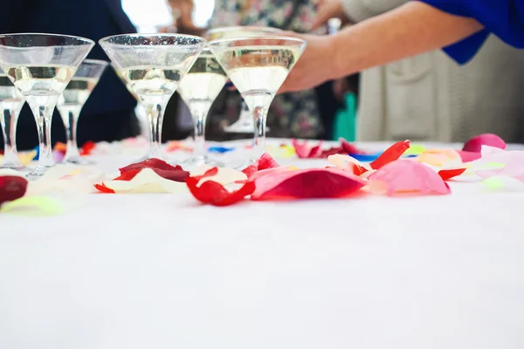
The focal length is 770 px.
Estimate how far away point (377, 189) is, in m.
0.66
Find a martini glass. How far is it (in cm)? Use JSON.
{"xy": [153, 71], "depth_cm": 78.9}
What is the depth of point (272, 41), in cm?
81.6
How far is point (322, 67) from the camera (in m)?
1.18
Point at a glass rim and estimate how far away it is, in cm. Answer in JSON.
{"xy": [147, 36], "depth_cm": 76.2}
